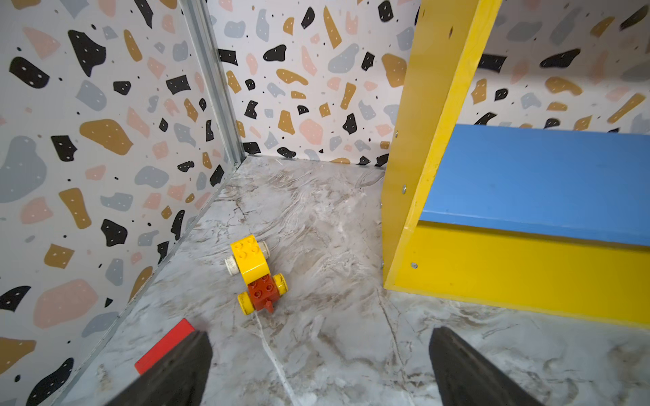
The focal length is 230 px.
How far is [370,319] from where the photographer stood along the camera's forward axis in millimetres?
292

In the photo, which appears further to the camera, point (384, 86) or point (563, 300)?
point (384, 86)

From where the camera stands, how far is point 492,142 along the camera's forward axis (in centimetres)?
30.7

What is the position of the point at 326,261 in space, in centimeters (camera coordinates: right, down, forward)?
(0.8, 7.4, 35.4)

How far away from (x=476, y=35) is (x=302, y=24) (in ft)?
1.186

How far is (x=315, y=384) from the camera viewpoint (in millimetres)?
247

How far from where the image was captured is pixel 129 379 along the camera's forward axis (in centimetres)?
25.0

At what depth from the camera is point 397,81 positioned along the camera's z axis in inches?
17.07

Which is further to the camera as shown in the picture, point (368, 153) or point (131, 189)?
point (368, 153)

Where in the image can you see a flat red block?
[165, 346]

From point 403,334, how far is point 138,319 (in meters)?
0.340

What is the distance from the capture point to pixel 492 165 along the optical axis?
0.887 ft

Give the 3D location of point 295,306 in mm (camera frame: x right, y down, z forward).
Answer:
(-35, 120, 306)

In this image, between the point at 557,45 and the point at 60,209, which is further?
the point at 557,45

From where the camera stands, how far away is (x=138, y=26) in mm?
333

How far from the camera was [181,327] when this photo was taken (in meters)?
0.262

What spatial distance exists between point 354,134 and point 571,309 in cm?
43.5

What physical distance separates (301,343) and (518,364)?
0.247 m
